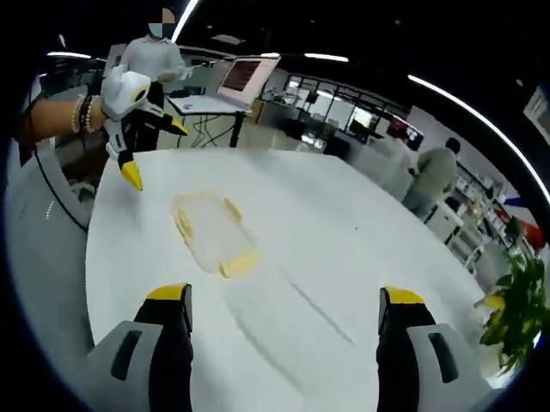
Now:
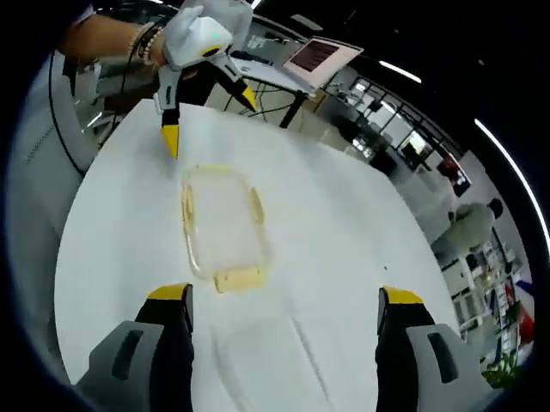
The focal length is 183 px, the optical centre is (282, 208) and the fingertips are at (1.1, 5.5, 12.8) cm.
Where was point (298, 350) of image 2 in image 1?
[305, 306]
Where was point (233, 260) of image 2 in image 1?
[228, 254]
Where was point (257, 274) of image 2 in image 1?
[251, 260]
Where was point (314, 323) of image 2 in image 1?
[310, 283]
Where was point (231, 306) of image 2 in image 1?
[239, 286]
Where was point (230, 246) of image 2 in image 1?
[223, 245]
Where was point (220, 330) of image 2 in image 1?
[235, 304]
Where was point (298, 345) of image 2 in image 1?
[304, 302]
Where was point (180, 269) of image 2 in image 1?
[189, 269]
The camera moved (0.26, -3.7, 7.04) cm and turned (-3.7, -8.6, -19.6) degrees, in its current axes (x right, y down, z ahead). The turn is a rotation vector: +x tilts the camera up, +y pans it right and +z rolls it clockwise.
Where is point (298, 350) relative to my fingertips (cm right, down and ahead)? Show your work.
Same point in image 1: (305, 306)
Lens distortion: too large to triangulate
Depth ≈ 17.3 cm
Right of the camera ≈ 2.0 cm
Down from the camera ≈ 17.4 cm
Offset = (right, down, depth) - fingertips = (2.0, 17.4, 17.3) - (1.1, 5.5, 12.8) = (0.9, 11.9, 4.5) cm
Between the fingers? no
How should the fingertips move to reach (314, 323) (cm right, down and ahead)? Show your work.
Same point in image 1: (310, 283)
Lens distortion: too large to triangulate
Depth ≈ 20.8 cm
Right of the camera ≈ 4.4 cm
Down from the camera ≈ 15.4 cm
Offset = (right, down, depth) - fingertips = (4.4, 15.4, 20.8) - (1.1, 5.5, 12.8) = (3.3, 9.9, 8.0) cm
Between the fingers? no
